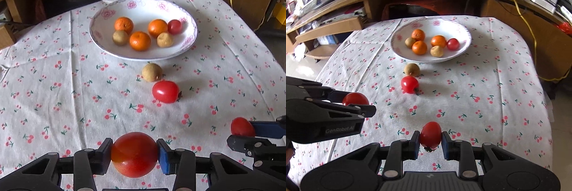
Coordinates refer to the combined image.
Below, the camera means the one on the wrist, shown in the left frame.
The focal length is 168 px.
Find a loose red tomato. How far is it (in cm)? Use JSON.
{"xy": [165, 91], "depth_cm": 20.7}
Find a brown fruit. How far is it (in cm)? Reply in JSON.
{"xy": [151, 72], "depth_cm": 22.2}
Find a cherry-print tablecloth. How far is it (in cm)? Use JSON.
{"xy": [46, 86], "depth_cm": 23.8}
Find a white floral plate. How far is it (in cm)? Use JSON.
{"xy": [100, 17], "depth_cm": 27.6}
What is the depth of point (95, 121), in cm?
21.3
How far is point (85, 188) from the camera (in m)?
0.064
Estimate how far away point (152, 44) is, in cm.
26.5
